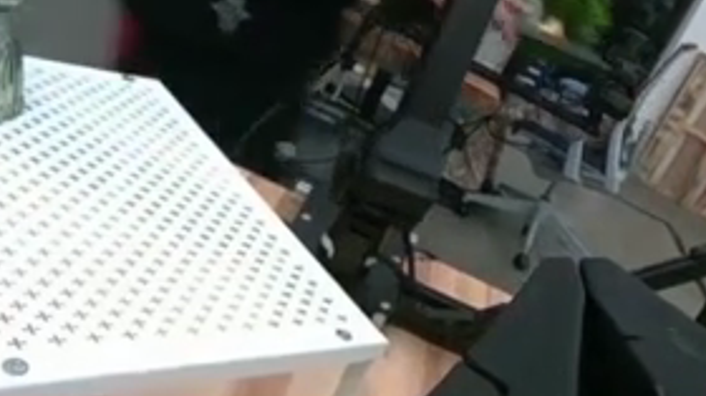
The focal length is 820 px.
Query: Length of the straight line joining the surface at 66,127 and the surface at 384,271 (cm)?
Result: 37.9 cm
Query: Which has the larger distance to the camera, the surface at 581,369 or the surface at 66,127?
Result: The surface at 66,127
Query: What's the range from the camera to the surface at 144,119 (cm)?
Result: 61.8 cm
